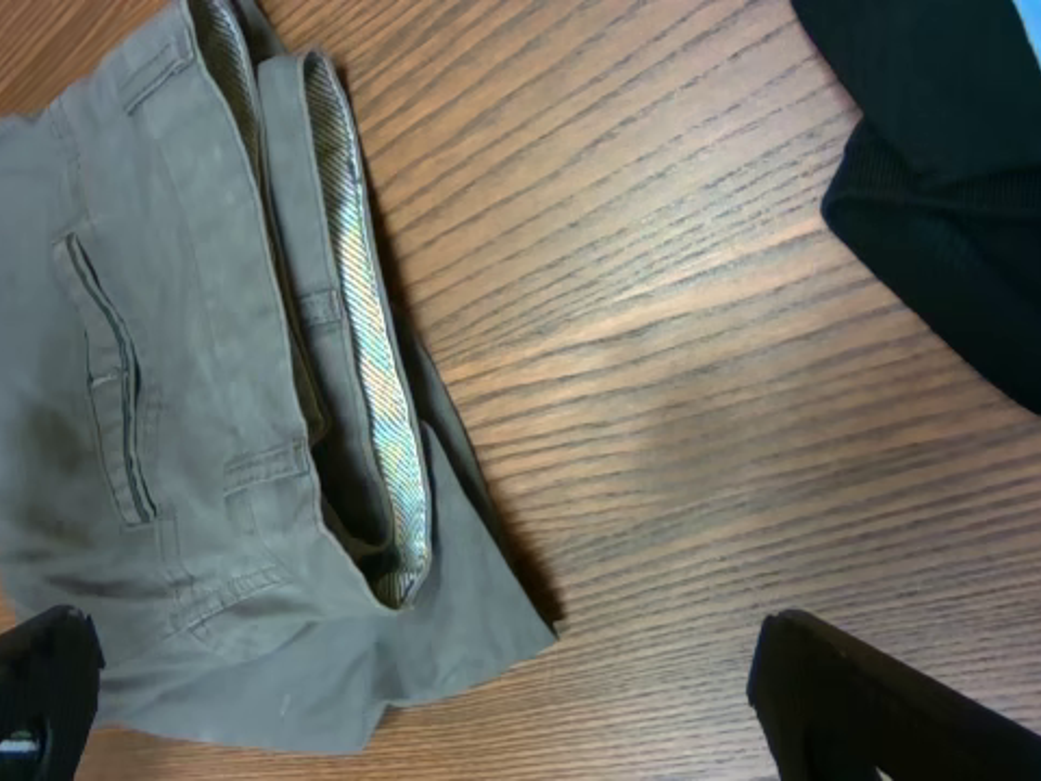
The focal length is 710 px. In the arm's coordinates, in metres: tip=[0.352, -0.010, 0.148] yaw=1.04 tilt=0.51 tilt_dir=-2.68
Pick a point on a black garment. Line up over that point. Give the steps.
Black garment: pixel (964, 209)
Going straight down, the gripper lands at: (627, 426)
Offset right in the image ~ 0.082 m
Offset up in the image ~ 0.067 m
Image right, in the arm's axes = (cos(yaw), sin(yaw)) = (cos(1.04), sin(1.04)) = (0.506, 0.862)
Image up, in the arm's axes = (-sin(yaw), cos(yaw)) = (-0.862, 0.506)
Move = offset right * image right + offset up * image up = 0.082 * (0.506, 0.862) + 0.067 * (-0.862, 0.506) = (-0.016, 0.105) m
Goal = tip + move = (0.352, -0.010) + (-0.016, 0.105) = (0.336, 0.095) m
Length of the move = sqrt((-0.016)**2 + 0.105**2) = 0.106 m
Lined up already (within 0.02 m)? 0.106 >= 0.02, so no
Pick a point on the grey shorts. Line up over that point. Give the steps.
Grey shorts: pixel (222, 474)
Going straight down, the gripper lands at: (627, 426)
Offset right in the image ~ -0.142 m
Offset up in the image ~ -0.025 m
Image right, in the arm's axes = (cos(yaw), sin(yaw)) = (cos(1.04), sin(1.04)) = (0.506, 0.862)
Image up, in the arm's axes = (-sin(yaw), cos(yaw)) = (-0.862, 0.506)
Move = offset right * image right + offset up * image up = -0.142 * (0.506, 0.862) + (-0.025) * (-0.862, 0.506) = (-0.050, -0.135) m
Goal = tip + move = (0.352, -0.010) + (-0.050, -0.135) = (0.302, -0.145) m
Length of the move = sqrt((-0.050)**2 + (-0.135)**2) = 0.144 m
Lined up already (within 0.02 m)? 0.144 >= 0.02, so no
